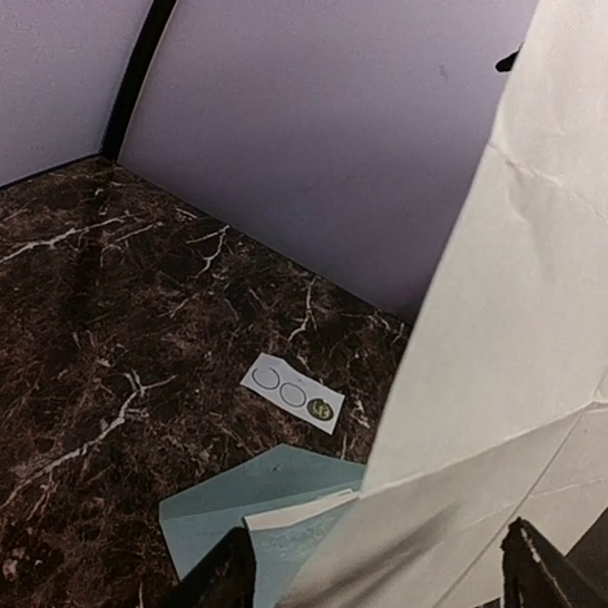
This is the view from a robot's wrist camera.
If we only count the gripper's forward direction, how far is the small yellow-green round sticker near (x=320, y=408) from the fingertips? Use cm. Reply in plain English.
The gripper's remaining advance to be level with the small yellow-green round sticker near (x=320, y=408) is 34.7 centimetres.
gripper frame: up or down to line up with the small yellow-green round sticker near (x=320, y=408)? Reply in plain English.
For pointing at the small yellow-green round sticker near (x=320, y=408), the required vertical shift in the gripper's frame is down.
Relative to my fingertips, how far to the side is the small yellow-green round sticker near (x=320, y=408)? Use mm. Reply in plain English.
In the left-right direction, the small yellow-green round sticker near (x=320, y=408) is displaced from the claw by 62 millimetres to the left.
